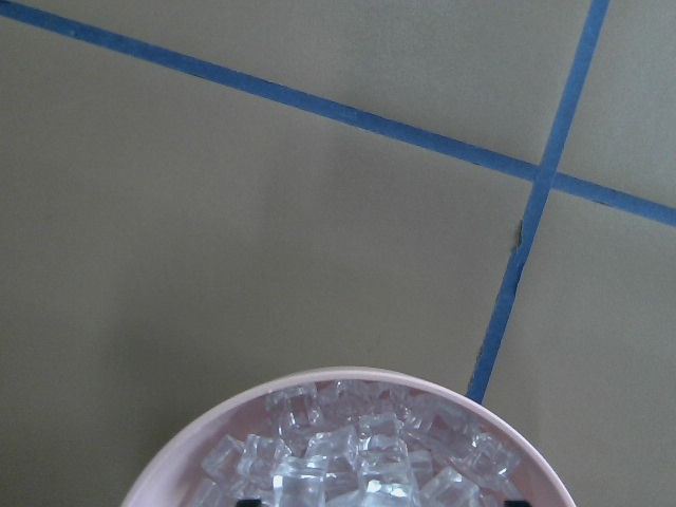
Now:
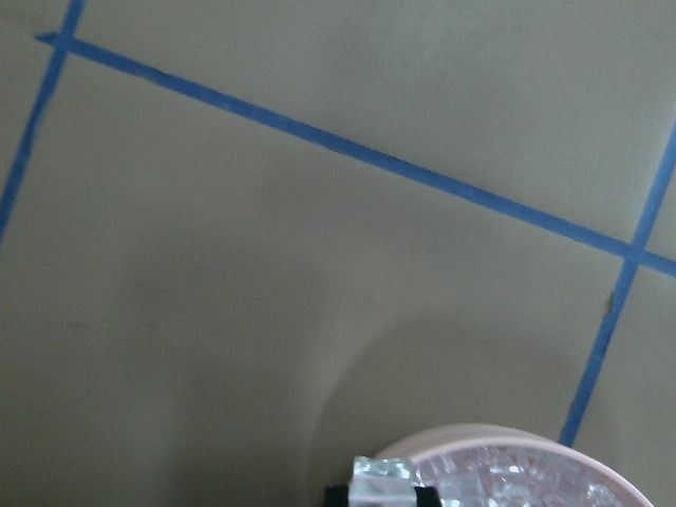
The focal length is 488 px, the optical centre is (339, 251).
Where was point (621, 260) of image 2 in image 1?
[529, 184]
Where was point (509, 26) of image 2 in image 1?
out of view
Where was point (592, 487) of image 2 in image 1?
[478, 435]
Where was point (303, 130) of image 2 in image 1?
[160, 55]
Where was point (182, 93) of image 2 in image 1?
[24, 21]
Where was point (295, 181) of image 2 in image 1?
[154, 112]
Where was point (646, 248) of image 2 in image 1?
[558, 170]
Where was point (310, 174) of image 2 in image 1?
[170, 104]
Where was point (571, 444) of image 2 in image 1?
[483, 396]
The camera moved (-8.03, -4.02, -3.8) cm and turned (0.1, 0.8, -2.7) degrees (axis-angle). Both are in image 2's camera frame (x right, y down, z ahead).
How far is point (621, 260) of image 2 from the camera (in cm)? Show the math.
In image 1: (529, 184)
Lens distortion: small
Without the rotation = (529, 184) rotated by (-0.1, -0.8, 2.7) degrees = (524, 194)
Parallax in x = 524 - 621 = -97 px
Pixels from centre = 524 - 339 = 185 px
Depth = (focal length * move right - pixels from centre * move ahead) / parallax = (488 * (-8.03) - 185 * (-3.8)) / (-97) = (-3918.64 - (-703)) / (-97) = -3215.64 / (-97) = 33.2 cm
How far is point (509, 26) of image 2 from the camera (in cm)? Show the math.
In image 1: out of view, so can't triangulate
Depth by eye: about 32.5 cm
